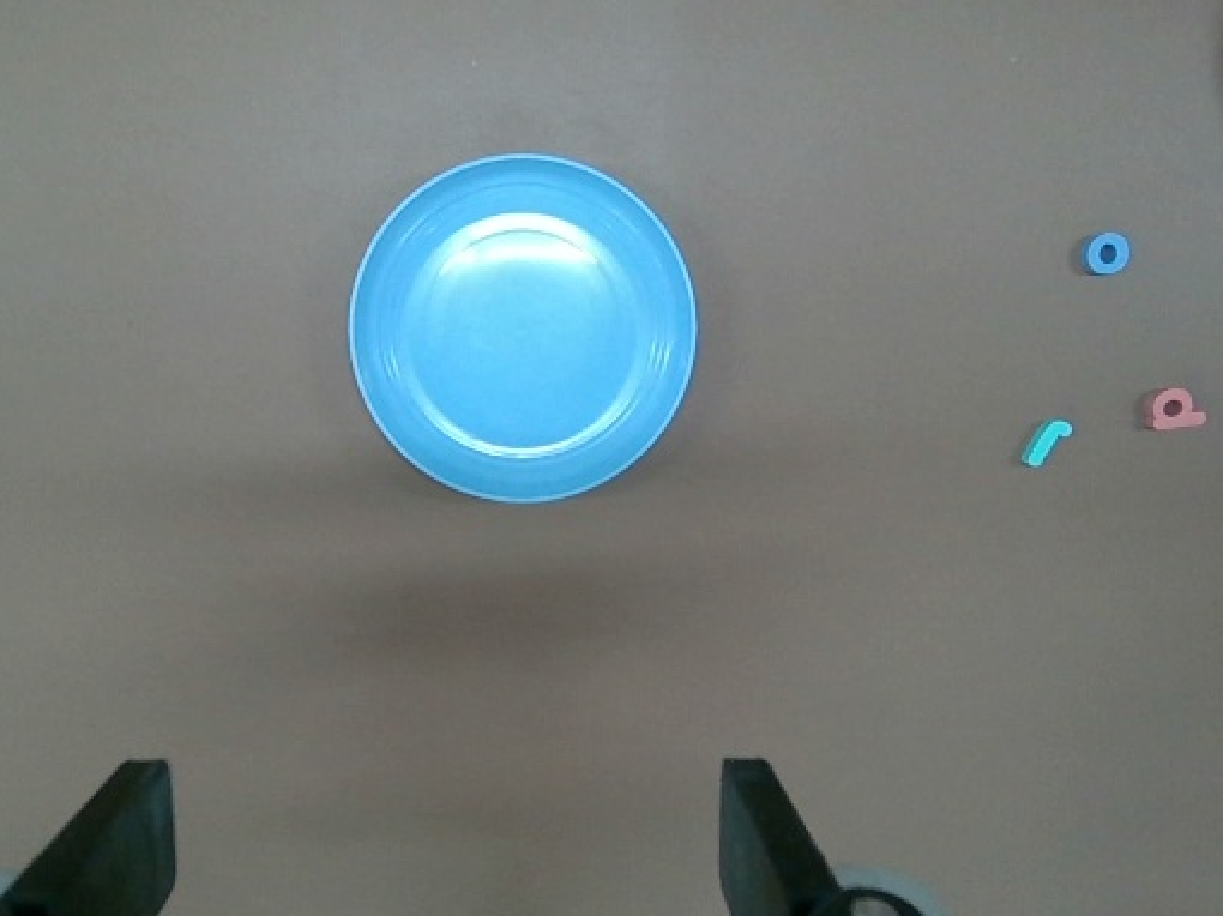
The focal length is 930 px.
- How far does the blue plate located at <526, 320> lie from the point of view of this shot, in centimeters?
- 54.6 centimeters
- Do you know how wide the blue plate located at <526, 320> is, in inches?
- 7.7 inches
